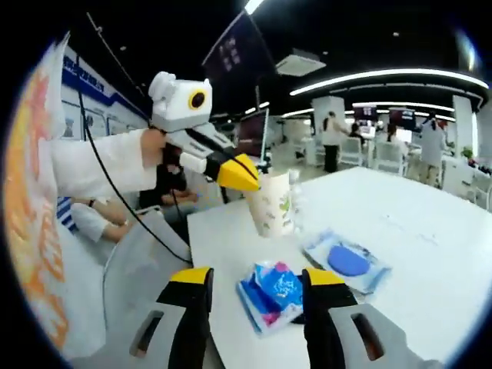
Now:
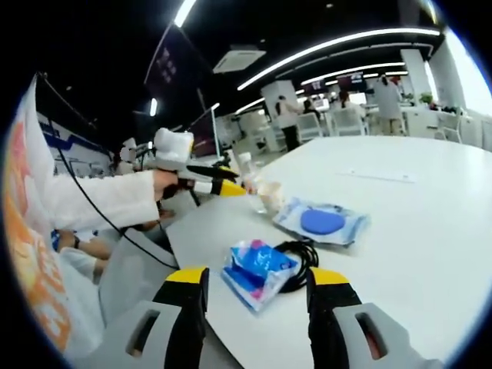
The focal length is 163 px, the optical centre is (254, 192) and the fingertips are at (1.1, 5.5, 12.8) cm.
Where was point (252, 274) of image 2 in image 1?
[270, 298]
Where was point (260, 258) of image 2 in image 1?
[281, 284]
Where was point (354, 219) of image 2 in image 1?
[377, 269]
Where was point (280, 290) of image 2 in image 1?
[292, 320]
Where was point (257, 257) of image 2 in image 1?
[278, 281]
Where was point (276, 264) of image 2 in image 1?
[295, 295]
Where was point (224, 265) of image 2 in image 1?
[241, 278]
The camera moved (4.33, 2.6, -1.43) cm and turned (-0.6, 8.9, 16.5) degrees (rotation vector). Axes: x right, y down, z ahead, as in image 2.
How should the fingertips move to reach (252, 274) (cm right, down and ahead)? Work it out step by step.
Same point in image 1: (270, 298)
Lens distortion: too large to triangulate
Depth by eye ≈ 24.8 cm
Right of the camera ≈ -0.3 cm
Down from the camera ≈ 13.7 cm
Offset = (right, down, depth) − fingertips = (-0.3, 13.7, 24.8) − (1.1, 5.5, 12.8) = (-1.4, 8.2, 12.0) cm
Between the fingers? no
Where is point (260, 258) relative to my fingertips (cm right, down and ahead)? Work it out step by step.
Same point in image 1: (281, 284)
Lens distortion: too large to triangulate
Depth by eye ≈ 28.2 cm
Right of the camera ≈ 1.1 cm
Down from the camera ≈ 12.3 cm
Offset = (right, down, depth) − fingertips = (1.1, 12.3, 28.2) − (1.1, 5.5, 12.8) = (0.0, 6.8, 15.4) cm
Between the fingers? no
